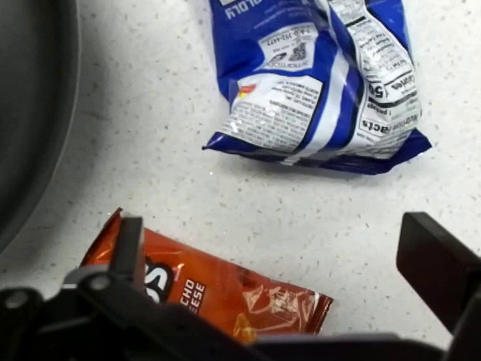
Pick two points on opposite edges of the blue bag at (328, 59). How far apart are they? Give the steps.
Physical span ≈ 10.0 cm
Edge pixels: (215, 66), (412, 55)
Span in pixels = √((412 − 215)² + (66 − 55)²) = 197 px
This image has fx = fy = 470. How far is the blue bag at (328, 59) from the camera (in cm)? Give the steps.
Distance = focal length × physical span / span in pixels = 470 × 10.0 / 197 = 23.9 cm
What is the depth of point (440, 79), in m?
0.28
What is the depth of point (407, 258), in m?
0.15
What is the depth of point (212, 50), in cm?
26.7
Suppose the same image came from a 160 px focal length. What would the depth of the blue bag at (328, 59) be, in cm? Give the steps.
Distance = focal length × physical span / span in pixels = 160 × 10.0 / 197 = 8.1 cm
